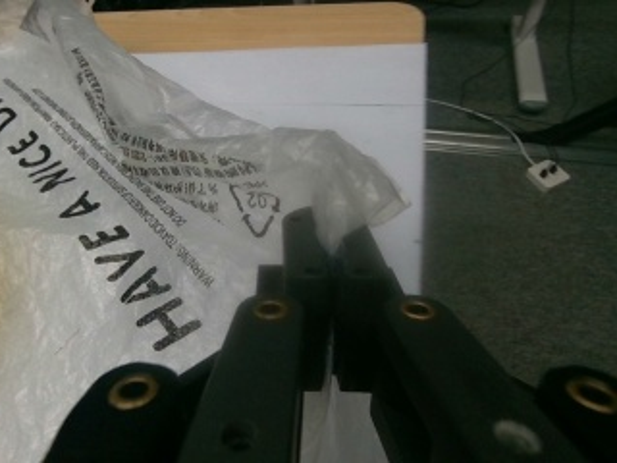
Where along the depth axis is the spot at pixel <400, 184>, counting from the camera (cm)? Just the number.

16.7

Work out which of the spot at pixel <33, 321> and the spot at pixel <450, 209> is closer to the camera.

spot at pixel <33, 321>

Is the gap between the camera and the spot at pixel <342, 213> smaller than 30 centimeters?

Yes.

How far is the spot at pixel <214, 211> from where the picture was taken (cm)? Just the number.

15.3

